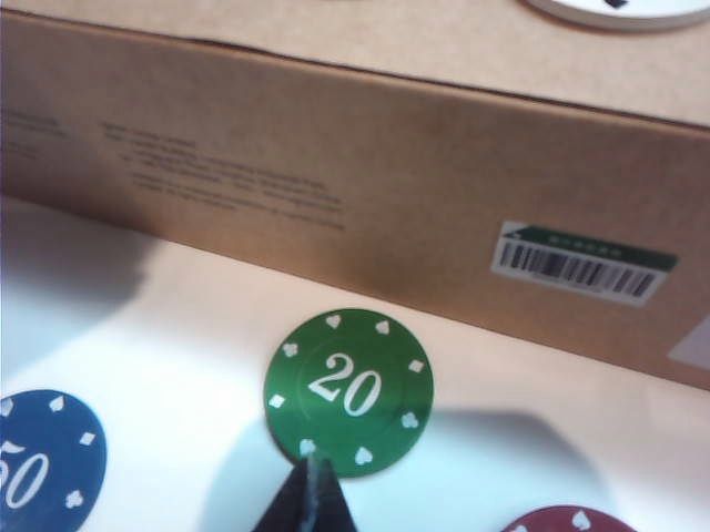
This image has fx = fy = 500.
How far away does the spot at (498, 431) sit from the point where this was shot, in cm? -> 10.8 centimetres
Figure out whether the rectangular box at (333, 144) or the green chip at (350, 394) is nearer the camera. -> the rectangular box
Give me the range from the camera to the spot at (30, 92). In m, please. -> 0.104 metres
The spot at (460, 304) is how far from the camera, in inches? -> 4.5 inches
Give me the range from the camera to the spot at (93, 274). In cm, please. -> 13.7 centimetres
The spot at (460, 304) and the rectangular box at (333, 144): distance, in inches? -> 2.0 inches
